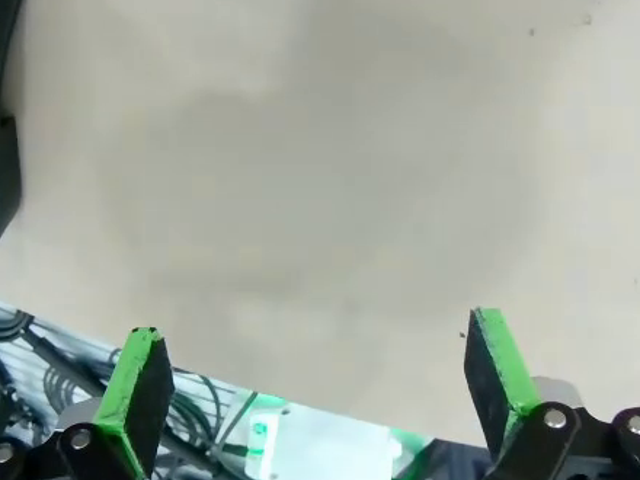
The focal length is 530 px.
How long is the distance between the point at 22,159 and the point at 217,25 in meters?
0.14

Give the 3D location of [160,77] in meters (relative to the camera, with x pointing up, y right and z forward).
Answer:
(0.072, -0.071, 0.221)

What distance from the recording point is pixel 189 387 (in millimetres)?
594

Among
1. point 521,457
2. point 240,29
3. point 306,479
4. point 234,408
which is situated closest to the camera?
point 521,457

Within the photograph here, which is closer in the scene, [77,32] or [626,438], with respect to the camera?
[626,438]

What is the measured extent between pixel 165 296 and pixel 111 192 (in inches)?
2.88

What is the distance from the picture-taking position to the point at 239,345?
0.32m

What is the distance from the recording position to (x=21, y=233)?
284 millimetres

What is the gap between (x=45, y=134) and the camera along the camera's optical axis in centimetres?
24.2

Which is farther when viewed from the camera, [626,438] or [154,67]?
[154,67]

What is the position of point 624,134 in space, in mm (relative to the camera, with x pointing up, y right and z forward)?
(48, 146, 219)

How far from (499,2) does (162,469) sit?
737mm

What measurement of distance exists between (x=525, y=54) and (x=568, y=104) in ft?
0.10

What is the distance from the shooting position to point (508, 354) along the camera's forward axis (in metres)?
0.11

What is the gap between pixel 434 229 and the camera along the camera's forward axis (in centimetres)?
25.9

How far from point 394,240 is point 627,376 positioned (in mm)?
212

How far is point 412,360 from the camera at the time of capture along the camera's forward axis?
0.32 meters

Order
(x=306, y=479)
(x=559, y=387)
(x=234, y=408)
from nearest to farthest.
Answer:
(x=559, y=387) < (x=306, y=479) < (x=234, y=408)

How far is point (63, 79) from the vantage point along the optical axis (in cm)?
22.4

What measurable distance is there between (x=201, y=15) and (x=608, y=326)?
28.8 cm

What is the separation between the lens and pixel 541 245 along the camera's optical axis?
0.855 ft

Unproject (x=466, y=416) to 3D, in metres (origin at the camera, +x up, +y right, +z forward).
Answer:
(-0.126, 0.104, 0.352)
